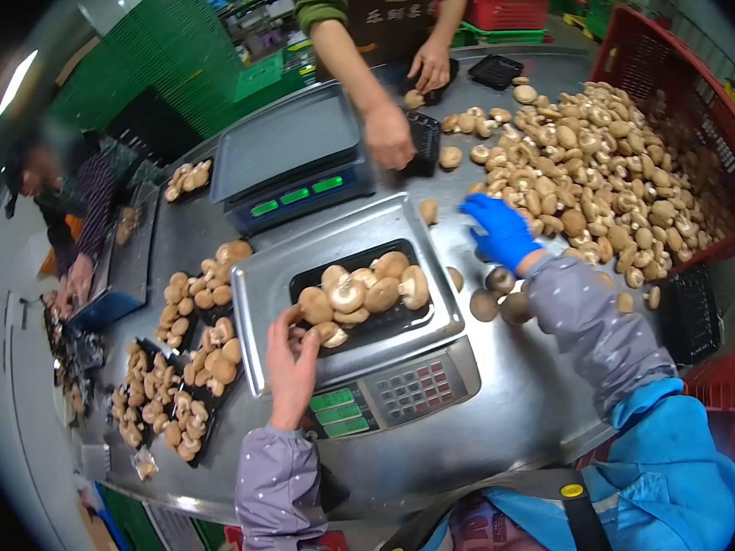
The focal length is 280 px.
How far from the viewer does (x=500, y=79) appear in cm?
61.9

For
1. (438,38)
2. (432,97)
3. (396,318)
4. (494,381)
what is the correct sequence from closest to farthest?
1. (396,318)
2. (494,381)
3. (438,38)
4. (432,97)

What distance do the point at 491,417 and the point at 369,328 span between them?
0.885ft

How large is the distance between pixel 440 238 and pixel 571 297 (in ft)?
0.98

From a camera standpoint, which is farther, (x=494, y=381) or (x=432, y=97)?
(x=432, y=97)

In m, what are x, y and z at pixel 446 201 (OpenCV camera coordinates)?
(0.158, -0.150, 0.542)

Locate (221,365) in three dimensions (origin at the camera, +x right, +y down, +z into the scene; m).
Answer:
(-0.288, 0.172, 0.483)

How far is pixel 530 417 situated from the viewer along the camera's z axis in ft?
1.31

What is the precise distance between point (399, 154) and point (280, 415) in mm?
448

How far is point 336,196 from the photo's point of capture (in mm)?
574

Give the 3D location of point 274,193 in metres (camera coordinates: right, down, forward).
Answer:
(-0.190, -0.166, 0.543)

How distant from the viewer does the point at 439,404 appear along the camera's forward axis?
1.301 feet

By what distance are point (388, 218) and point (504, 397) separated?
363 mm

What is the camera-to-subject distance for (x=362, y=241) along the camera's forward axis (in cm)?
43.8

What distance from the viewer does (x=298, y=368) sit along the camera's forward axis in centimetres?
31.0

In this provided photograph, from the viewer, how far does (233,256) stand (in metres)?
0.55

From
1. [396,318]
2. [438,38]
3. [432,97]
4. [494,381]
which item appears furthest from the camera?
[432,97]

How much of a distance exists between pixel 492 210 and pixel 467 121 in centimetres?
35.5

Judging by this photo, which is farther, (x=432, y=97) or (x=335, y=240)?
(x=432, y=97)

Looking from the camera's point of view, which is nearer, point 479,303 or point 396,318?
point 396,318

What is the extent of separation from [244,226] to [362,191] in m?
0.28

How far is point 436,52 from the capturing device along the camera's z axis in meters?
0.52

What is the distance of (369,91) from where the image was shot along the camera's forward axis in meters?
0.42
